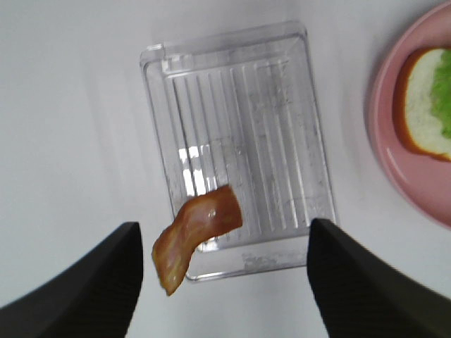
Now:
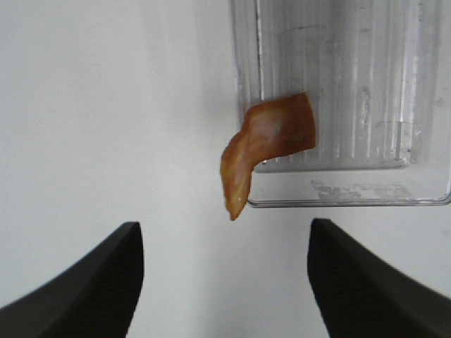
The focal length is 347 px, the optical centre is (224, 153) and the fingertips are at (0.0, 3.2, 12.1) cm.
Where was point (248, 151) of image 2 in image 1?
[184, 237]
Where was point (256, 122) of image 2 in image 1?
[193, 212]
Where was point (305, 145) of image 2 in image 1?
[235, 225]
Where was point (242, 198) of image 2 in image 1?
[177, 276]
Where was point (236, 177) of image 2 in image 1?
[169, 261]
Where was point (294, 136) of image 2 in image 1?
[225, 219]
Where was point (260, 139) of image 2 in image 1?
[198, 224]
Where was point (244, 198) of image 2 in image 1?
[180, 276]
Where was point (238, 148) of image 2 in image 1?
[170, 237]
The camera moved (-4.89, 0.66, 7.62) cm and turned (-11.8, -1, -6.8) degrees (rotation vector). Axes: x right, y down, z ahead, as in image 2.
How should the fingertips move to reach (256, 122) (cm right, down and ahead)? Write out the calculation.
Same point in image 1: (193, 212)
Lens distortion: small
Without the rotation = (193, 212) rotated by (11.8, 1, 6.8) degrees = (197, 136)
Disparity in x = 197 - 256 = -59 px
Pixels from centre = 197 - 224 = -27 px
Depth = (focal length × move right - pixels from centre × move ahead) / disparity = (347 × (-4.89) - (-27) × 7.62) / (-59) = (-1696.83 - (-205.74)) / (-59) = -1491.09 / (-59) = 25.3 cm
Right of the camera = (x - centre x) × depth / focal length = (256 - 224) × 25.3 / 347 = 2.3 cm
Down from the camera = (y - centre y) × depth / focal length = (122 - 153) × 25.3 / 347 = -2.3 cm
From the fingertips = (right, down, depth) - fingertips = (2.3, -2.3, 25.3) - (0.0, 3.2, 12.1) = (2.3, -5.5, 13.2) cm
Between the fingers? no
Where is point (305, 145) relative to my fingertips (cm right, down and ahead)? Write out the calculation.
Same point in image 1: (235, 225)
Lens distortion: small
Without the rotation = (235, 225) rotated by (11.8, 1, 6.8) degrees = (237, 154)
Disparity in x = 237 - 305 = -68 px
Pixels from centre = 237 - 224 = 13 px
Depth = (focal length × move right - pixels from centre × move ahead) / disparity = (347 × (-4.89) - 13 × 7.62) / (-68) = (-1696.83 - 99.06) / (-68) = -1795.89 / (-68) = 26.4 cm
Right of the camera = (x - centre x) × depth / focal length = (305 - 224) × 26.4 / 347 = 6.2 cm
Down from the camera = (y - centre y) × depth / focal length = (145 - 153) × 26.4 / 347 = -0.6 cm
From the fingertips = (right, down, depth) - fingertips = (6.2, -0.6, 26.4) - (0.0, 3.2, 12.1) = (6.2, -3.8, 14.3) cm
Between the fingers? no
